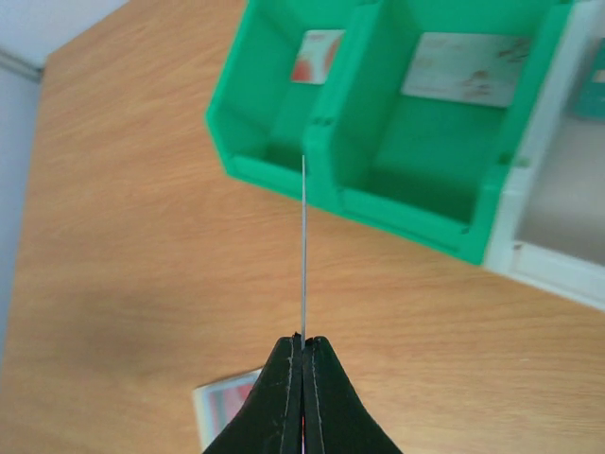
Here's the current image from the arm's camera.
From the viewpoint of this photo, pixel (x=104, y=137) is 0.545 m away.
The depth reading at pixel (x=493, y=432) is 0.241 m.
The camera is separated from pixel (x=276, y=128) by 0.370 m.
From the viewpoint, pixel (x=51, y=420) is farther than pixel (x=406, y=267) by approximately 0.213 m.
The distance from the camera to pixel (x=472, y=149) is 0.272 m.
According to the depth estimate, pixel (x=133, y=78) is 0.531 m from the camera.
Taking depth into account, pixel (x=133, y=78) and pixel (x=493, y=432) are 0.582 m apart.
